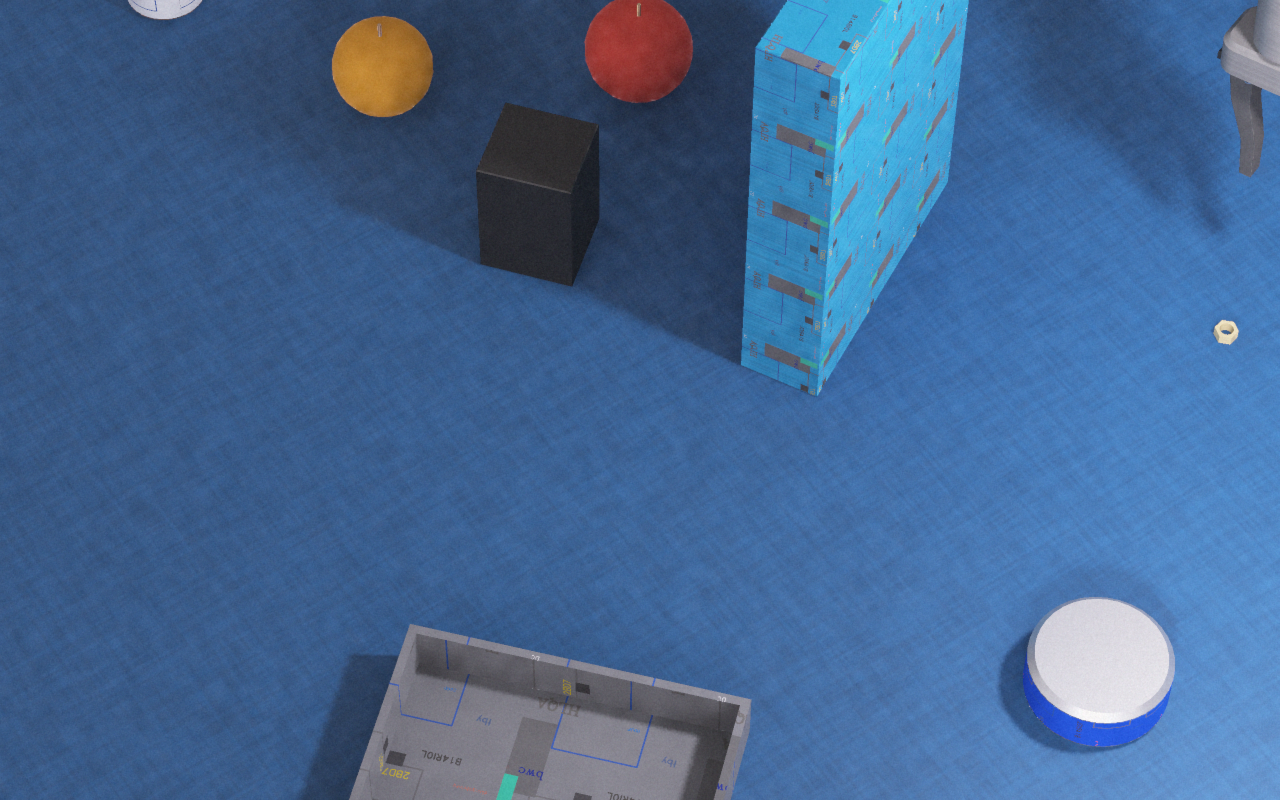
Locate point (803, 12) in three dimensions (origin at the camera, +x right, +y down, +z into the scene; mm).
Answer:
(91, -215, 1998)

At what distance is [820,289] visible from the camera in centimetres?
212.4

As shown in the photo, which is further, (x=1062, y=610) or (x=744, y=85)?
(x=744, y=85)

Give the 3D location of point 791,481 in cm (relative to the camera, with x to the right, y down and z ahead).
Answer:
(9.2, 4.9, 217.4)

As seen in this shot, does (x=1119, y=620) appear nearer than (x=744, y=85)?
Yes

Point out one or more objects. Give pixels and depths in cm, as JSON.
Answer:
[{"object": "box", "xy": [538, 194], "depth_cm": 219.4}]

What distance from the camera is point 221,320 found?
7.360ft

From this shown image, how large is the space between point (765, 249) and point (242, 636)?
38.2cm

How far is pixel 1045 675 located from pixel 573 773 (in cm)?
27.5

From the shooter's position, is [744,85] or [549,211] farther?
[744,85]

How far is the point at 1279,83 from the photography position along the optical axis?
2070 millimetres

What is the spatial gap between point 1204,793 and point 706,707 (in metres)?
0.288

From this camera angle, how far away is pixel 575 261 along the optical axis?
2250 mm

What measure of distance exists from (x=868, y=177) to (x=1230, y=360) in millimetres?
280

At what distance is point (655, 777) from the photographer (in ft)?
6.724

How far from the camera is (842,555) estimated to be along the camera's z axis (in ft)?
7.029

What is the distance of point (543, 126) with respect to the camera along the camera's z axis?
2215 millimetres

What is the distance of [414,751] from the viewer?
6.754 feet
